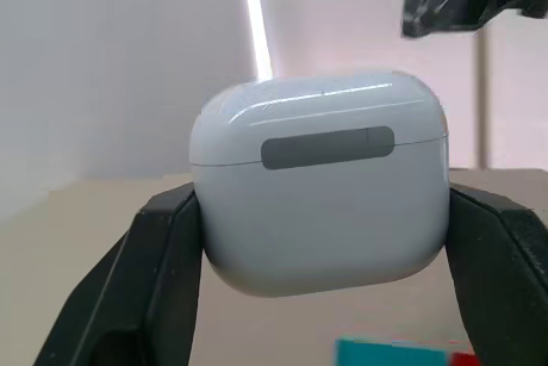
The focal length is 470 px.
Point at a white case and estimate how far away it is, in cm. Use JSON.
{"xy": [321, 180], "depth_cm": 8.9}
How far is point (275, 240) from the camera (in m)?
0.092
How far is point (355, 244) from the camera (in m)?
0.093
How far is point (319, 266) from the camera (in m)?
0.095
